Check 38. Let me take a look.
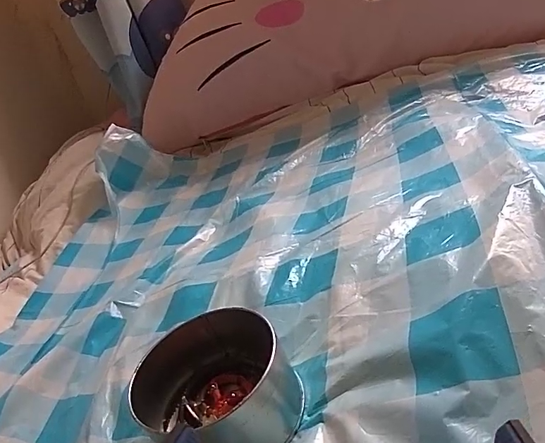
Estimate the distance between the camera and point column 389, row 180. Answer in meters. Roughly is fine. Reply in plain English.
About 0.44 metres.
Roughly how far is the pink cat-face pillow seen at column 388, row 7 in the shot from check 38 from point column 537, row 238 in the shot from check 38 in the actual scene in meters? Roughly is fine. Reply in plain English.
Roughly 0.68 metres.
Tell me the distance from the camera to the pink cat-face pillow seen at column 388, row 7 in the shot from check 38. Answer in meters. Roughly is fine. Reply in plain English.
0.75 metres, roughly.
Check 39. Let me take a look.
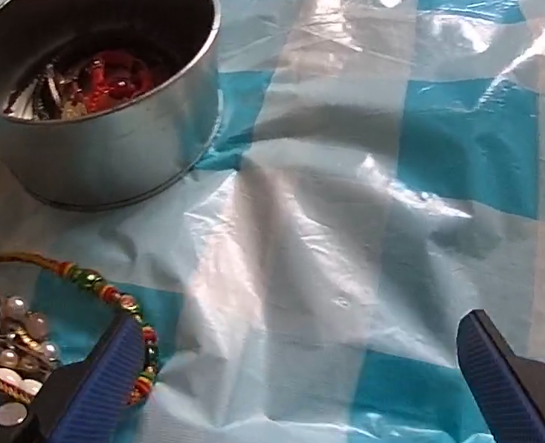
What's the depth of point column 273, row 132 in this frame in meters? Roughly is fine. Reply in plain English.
Estimated at 0.17 metres.
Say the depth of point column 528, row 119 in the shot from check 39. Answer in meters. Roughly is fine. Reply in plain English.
That's 0.15 metres.
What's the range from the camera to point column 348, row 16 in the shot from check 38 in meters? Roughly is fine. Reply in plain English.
I'd say 0.79 metres.
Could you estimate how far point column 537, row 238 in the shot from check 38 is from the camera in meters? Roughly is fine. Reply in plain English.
Looks like 0.23 metres.
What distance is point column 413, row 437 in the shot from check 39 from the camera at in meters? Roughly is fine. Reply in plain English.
Maybe 0.11 metres.
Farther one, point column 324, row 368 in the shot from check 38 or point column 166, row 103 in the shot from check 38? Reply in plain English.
My answer is point column 166, row 103 in the shot from check 38.
